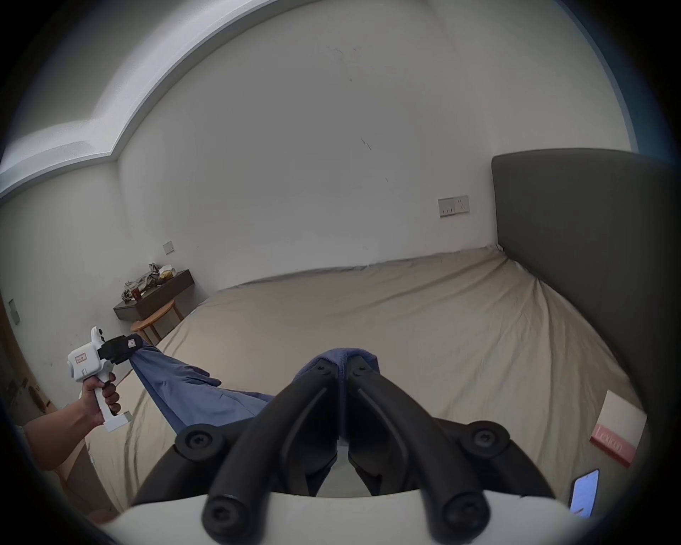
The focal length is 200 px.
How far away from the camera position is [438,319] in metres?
0.57

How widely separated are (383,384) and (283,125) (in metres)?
1.23

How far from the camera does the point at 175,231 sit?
1.30m

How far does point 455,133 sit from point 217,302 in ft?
5.67

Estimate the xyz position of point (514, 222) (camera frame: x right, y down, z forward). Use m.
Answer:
(0.799, -0.230, 0.679)

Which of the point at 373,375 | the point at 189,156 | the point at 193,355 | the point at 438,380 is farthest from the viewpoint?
the point at 189,156

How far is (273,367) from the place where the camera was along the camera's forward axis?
56.8 cm

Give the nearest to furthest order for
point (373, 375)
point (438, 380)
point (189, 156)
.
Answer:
point (373, 375) → point (438, 380) → point (189, 156)

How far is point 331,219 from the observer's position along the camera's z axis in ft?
3.53

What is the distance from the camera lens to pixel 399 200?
96.7 centimetres

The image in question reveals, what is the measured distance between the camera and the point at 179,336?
33.97 inches

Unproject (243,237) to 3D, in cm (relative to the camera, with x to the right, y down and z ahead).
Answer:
(-63.4, -23.5, 121.6)

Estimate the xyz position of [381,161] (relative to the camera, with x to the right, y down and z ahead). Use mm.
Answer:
(209, -558, 901)

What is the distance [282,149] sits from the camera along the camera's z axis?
949 millimetres

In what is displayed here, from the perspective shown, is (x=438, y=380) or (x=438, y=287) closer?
(x=438, y=380)

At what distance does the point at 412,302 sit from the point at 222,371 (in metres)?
0.72

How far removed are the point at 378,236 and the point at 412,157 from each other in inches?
18.06

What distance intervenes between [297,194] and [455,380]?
108.3cm

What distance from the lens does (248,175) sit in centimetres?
103.8

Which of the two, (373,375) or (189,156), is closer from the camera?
(373,375)

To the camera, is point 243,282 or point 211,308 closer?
point 211,308

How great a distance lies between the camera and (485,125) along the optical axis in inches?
26.91

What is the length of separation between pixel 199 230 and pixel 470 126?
186.4 cm
